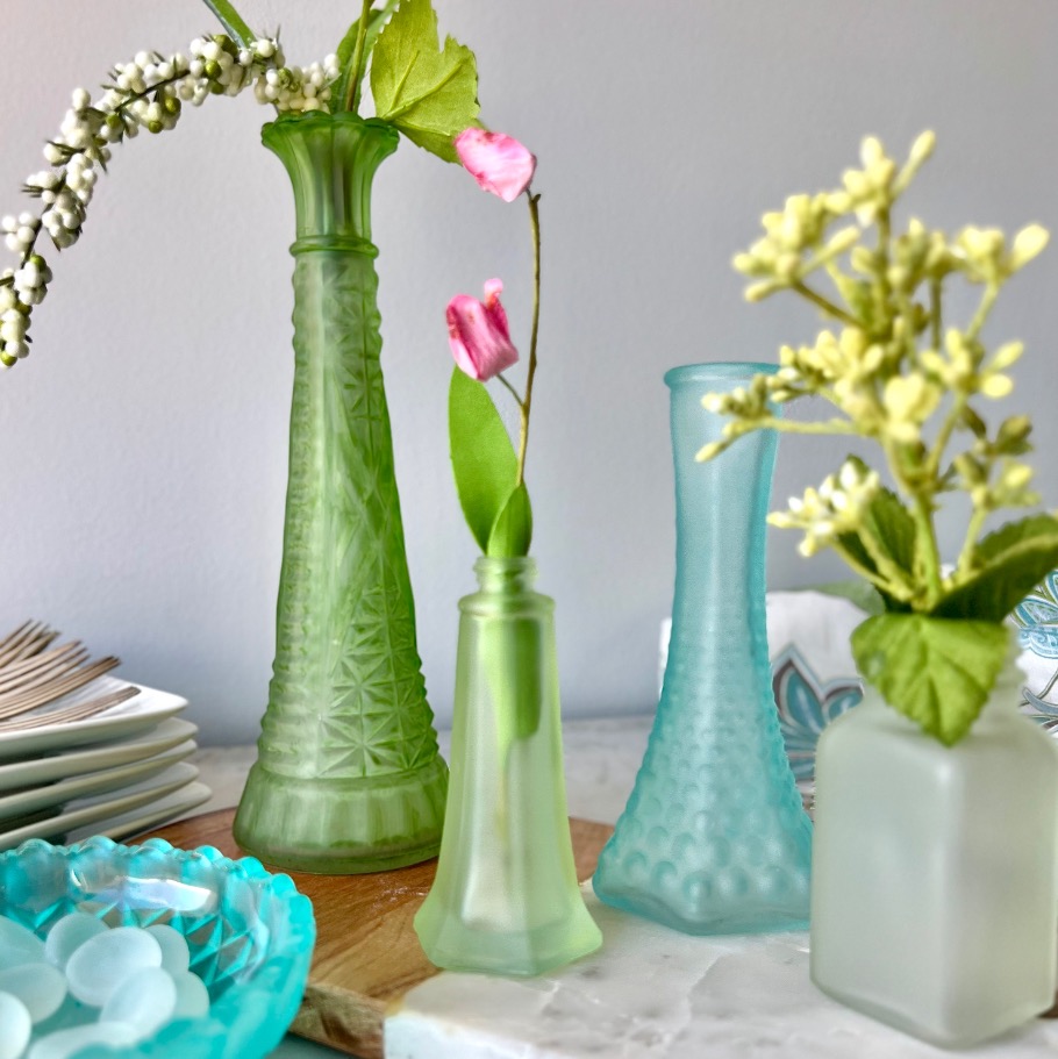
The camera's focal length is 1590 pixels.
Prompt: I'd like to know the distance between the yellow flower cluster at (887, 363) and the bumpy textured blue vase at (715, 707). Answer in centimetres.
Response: Approx. 12.4 cm.

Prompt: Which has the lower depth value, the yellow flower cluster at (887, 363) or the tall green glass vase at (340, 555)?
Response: The yellow flower cluster.

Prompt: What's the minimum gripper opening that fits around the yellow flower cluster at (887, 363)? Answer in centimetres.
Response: Approx. 7.1 cm.

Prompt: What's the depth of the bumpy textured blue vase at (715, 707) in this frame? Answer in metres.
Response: Approx. 0.435 m.

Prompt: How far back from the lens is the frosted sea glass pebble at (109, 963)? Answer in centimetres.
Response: Approx. 38.1 cm.

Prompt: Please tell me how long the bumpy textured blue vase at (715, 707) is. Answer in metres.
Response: Approx. 0.154 m.

